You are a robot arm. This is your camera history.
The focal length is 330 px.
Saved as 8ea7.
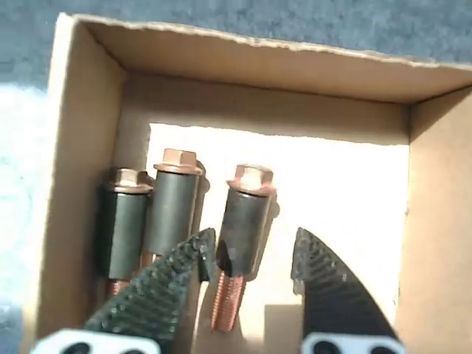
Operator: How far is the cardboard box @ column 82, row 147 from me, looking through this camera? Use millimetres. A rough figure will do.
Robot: 114 mm.
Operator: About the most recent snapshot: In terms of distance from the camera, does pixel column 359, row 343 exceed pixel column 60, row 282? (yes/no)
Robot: No.
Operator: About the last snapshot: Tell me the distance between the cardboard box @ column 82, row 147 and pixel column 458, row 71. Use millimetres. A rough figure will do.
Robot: 133 mm.
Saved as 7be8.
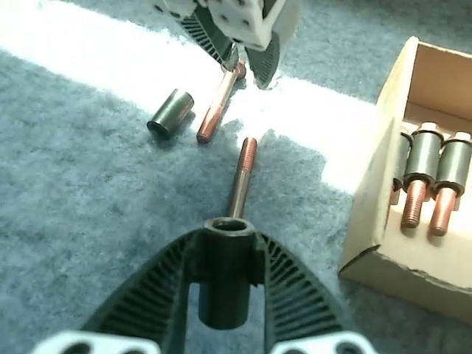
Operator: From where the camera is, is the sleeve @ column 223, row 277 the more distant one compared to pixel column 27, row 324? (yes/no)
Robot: No.
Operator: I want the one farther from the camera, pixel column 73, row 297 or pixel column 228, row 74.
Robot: Pixel column 228, row 74.
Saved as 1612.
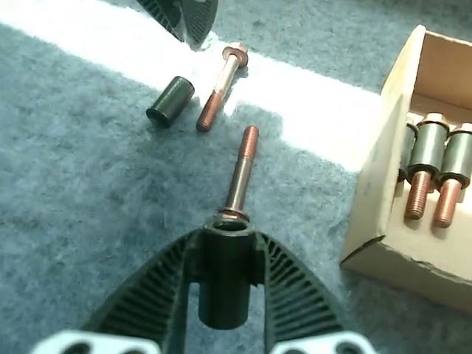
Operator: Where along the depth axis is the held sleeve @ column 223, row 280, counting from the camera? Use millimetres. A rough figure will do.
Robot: 118 mm.
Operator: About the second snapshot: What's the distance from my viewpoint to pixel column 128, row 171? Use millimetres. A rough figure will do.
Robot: 210 mm.
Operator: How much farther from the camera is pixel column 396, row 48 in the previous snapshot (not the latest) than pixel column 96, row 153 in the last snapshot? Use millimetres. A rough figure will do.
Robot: 82 mm.
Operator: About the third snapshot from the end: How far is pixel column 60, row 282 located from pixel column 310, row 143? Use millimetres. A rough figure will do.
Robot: 115 mm.
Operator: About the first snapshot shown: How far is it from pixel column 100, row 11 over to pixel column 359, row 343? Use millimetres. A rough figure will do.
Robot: 160 mm.
